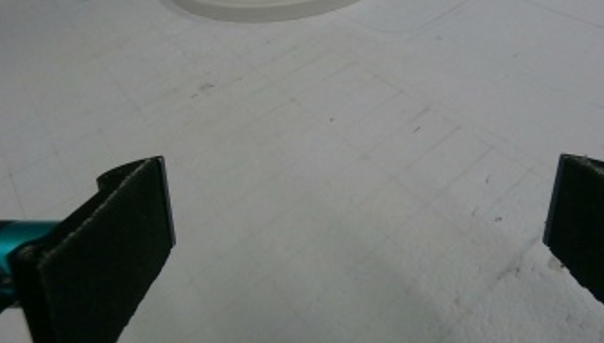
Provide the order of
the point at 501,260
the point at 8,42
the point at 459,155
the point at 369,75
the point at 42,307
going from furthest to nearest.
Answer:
1. the point at 8,42
2. the point at 369,75
3. the point at 459,155
4. the point at 501,260
5. the point at 42,307

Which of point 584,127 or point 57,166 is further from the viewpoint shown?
point 57,166

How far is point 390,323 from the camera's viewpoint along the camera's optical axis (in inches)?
5.49

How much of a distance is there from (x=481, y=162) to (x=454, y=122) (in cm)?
2.8

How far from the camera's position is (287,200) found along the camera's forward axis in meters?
0.179

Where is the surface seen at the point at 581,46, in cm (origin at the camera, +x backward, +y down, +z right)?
(-22.3, -7.4, 16.6)

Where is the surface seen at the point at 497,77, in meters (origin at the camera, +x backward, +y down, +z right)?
(-0.214, -0.053, 0.110)

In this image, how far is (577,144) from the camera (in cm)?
17.8

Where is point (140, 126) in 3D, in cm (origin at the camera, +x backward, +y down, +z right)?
(-22.3, -2.6, -9.0)

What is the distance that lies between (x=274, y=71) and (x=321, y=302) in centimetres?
14.6

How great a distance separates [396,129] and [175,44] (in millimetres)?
170

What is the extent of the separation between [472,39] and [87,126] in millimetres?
237

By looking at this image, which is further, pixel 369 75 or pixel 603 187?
pixel 369 75

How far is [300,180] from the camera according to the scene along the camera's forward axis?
0.185 meters

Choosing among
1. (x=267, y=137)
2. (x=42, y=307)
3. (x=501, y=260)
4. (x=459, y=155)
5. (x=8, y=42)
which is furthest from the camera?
(x=8, y=42)

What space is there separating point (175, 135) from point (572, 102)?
20.9 cm

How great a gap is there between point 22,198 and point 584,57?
1.019 ft

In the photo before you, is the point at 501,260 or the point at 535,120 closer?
the point at 501,260

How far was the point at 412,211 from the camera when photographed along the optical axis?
167 mm

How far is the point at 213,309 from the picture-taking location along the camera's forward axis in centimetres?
15.1

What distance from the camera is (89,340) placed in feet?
0.220

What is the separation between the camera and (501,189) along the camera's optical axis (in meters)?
0.168

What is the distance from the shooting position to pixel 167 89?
24.2 cm
